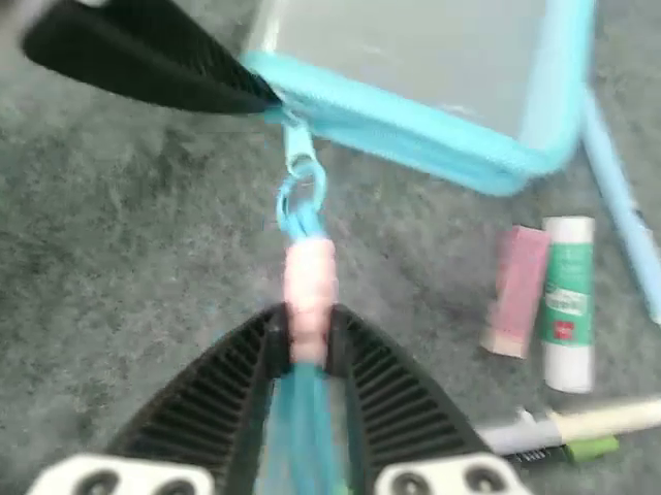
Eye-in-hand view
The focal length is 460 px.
How long does the pink eraser seen at column 514, row 291 measure from end to end? Roughly is fine. Reply in plain English.
Along its longest axis, the pink eraser seen at column 514, row 291 measures 6 centimeters.
At what distance from the camera does the green-tipped marker seen at column 592, row 450 appear? Roughly is fine. Reply in plain English.
The depth of the green-tipped marker seen at column 592, row 450 is 22 centimeters.
